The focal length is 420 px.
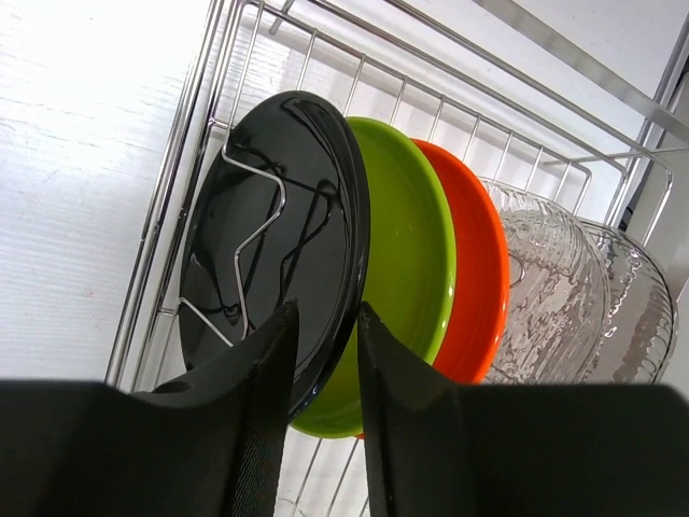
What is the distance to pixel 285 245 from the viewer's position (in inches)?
6.97

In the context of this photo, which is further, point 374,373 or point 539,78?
point 539,78

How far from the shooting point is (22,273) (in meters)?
0.225

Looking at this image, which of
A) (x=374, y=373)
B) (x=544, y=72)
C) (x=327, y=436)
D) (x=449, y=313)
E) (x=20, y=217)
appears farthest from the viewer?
(x=544, y=72)

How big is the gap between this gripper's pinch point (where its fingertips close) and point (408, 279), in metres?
0.039

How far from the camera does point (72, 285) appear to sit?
23.6cm

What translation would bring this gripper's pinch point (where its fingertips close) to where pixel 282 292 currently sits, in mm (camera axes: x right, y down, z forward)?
(-20, -5, 26)

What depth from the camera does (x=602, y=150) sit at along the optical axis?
0.349 metres

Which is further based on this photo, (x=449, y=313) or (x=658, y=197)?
(x=658, y=197)

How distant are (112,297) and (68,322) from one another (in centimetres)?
2.8

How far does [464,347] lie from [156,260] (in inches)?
7.14

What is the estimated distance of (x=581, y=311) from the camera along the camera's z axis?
201mm

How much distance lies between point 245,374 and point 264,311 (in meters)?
0.101

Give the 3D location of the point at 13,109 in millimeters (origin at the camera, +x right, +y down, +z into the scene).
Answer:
(-162, -76, 203)

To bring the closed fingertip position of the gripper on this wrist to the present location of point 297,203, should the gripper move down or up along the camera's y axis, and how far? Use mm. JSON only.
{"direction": "up", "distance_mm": 42}

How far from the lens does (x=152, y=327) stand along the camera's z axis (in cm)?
25.9

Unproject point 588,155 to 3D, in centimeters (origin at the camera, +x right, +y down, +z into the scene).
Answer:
(20.0, -9.0, 34.4)

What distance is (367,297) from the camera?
0.188 metres

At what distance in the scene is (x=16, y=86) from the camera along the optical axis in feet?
0.660

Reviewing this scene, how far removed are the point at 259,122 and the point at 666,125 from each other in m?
0.220

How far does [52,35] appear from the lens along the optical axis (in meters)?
0.200

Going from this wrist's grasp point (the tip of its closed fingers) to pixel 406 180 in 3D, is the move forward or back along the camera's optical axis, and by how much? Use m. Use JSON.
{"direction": "forward", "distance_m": 0.023}

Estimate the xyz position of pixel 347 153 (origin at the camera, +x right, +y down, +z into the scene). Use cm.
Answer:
(0.1, -4.0, 15.0)

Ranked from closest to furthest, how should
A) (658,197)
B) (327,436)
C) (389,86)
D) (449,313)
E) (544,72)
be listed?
(449,313), (327,436), (389,86), (544,72), (658,197)

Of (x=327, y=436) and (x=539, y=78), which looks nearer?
(x=327, y=436)

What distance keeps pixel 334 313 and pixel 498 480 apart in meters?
0.114

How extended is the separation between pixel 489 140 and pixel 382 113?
88mm
